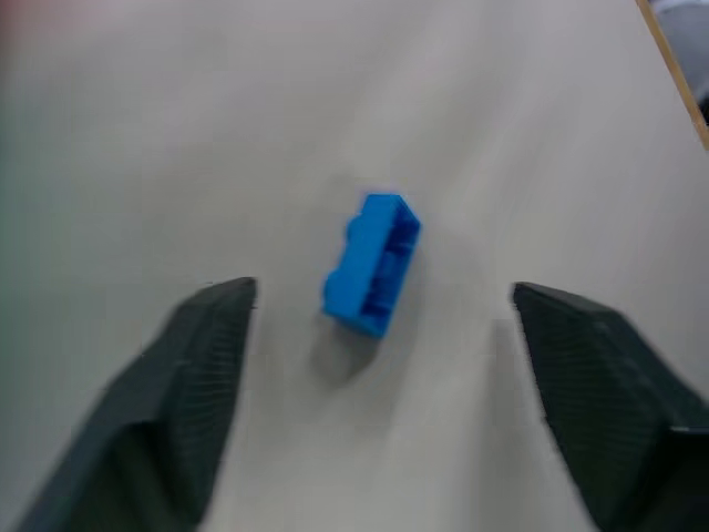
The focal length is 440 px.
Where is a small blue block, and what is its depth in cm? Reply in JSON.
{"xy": [360, 293], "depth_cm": 10.0}
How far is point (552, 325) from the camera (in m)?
0.085
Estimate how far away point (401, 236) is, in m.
0.111
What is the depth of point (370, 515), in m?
0.091
